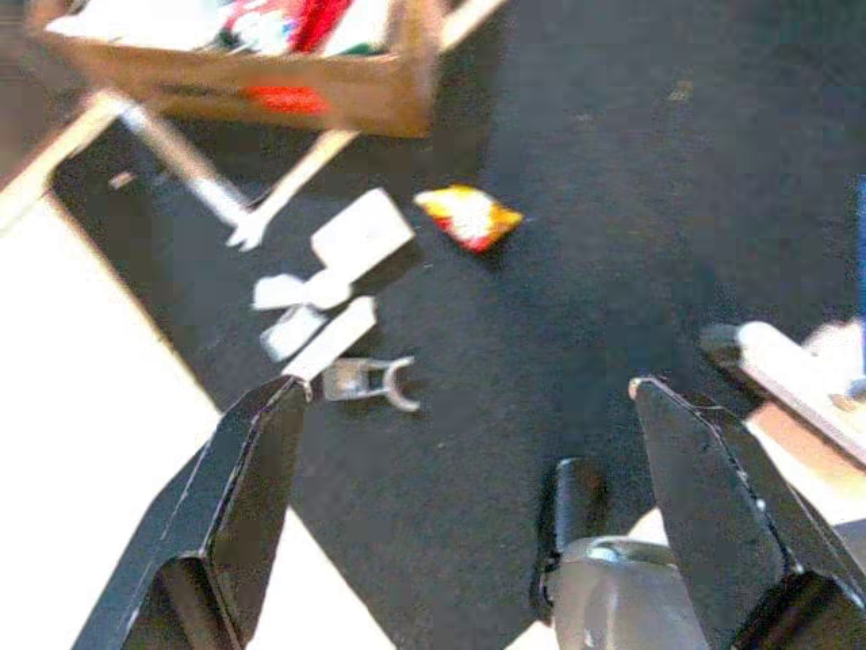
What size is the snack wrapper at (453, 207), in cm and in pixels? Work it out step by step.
Physical size ≈ 12.0 cm
Edges: (425, 191), (504, 238)
Size in the image = √((504 − 425)² + (238 − 191)²) = 92 px
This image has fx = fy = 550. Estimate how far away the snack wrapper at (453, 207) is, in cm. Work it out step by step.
Distance = focal length × physical size / size in the image = 550 × 12.0 / 92 = 71.7 cm
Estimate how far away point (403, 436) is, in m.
0.70
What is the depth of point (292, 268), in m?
0.76
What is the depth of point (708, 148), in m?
0.69
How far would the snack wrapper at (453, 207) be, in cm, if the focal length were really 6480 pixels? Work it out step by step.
Distance = focal length × physical size / size in the image = 6480 × 12.0 / 92 = 845.2 cm
